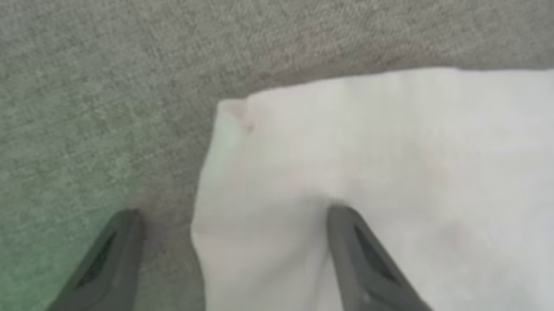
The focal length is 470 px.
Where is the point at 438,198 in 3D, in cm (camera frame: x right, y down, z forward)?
(3.5, 0.9, 10.3)

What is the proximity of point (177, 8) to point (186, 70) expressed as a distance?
0.048 ft

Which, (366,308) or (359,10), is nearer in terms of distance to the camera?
(366,308)

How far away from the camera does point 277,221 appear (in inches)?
3.82

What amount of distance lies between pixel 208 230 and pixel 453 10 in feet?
0.252

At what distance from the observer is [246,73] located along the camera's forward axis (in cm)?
10.4

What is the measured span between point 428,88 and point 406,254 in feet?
0.120

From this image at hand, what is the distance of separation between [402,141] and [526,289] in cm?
4.2

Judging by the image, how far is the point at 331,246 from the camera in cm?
9.4

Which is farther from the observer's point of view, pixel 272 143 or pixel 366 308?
pixel 272 143

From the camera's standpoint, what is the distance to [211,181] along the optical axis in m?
0.097

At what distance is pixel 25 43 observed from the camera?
3.77 inches

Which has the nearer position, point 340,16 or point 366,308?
point 366,308

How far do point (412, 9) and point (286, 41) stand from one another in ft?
0.102

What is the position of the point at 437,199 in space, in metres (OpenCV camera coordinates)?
(0.035, 0.010, 0.103)

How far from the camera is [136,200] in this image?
9.9cm

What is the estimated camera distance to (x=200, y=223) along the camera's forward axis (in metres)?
0.096

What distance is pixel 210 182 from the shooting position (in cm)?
9.7

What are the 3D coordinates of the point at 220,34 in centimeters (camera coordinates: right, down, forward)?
(-1.3, -2.8, 10.4)

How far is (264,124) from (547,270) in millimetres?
70

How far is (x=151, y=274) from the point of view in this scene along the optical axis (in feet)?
0.321
